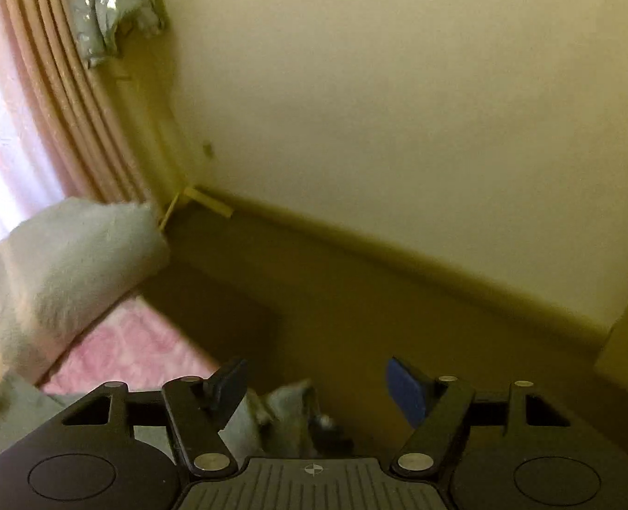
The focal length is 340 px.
| pixel 25,165 minus pixel 517,170 depth (cm) | 21.1 |
| the bed @ 128,353 observed depth (cm) | 45.7 |
| sensor-to-pixel 384,150 distance (cm) | 104.2 |
| pixel 137,462 observed depth (cm) | 4.7 |
| depth at pixel 96,79 (cm) | 110.1 |
| est. distance the bed @ 128,353 to pixel 517,170 (cm) | 96.4 |
| pixel 278,10 distance from lens (cm) | 92.6 |
